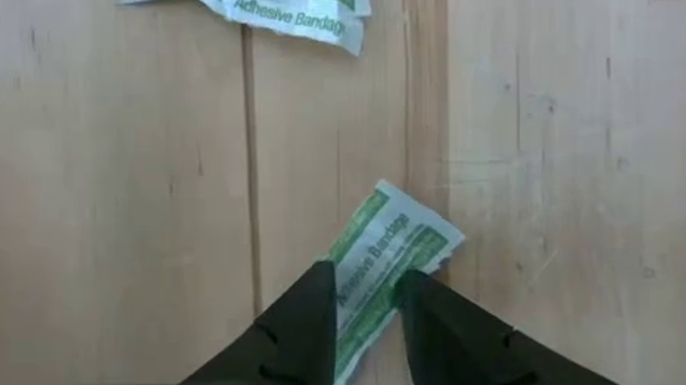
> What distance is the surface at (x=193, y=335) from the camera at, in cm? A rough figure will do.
11
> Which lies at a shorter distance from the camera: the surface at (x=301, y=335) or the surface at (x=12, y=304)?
surface at (x=301, y=335)
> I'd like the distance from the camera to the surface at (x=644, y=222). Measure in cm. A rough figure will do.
11
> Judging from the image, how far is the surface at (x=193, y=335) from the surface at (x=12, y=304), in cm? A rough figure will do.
4
